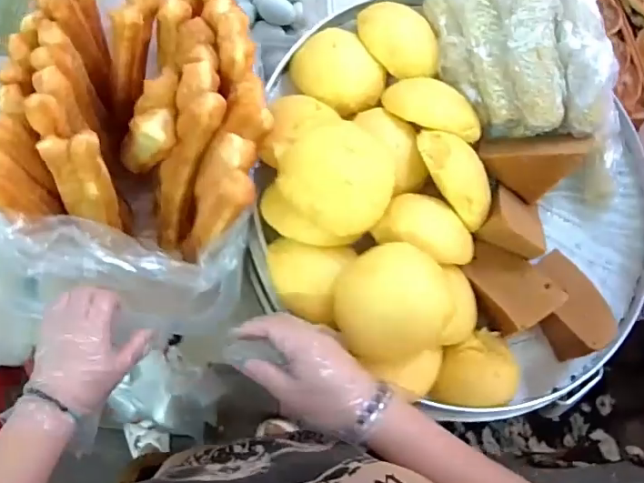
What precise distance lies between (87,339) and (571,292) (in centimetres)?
48.5

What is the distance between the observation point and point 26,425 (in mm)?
399

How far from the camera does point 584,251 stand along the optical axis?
66.0 cm

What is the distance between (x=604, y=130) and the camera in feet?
2.028

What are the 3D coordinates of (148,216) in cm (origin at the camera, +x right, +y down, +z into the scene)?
(-23.4, -3.3, 73.3)

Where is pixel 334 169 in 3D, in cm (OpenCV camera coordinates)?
(1.2, -6.5, 50.6)

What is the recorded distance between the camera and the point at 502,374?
55.0cm

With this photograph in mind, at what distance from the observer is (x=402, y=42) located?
2.043 ft

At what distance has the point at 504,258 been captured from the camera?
0.586m

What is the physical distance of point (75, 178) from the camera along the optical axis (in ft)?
1.817

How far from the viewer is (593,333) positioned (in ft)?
1.766

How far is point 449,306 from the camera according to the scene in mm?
494

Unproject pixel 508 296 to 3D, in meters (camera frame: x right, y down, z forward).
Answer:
(0.191, 0.057, 0.550)
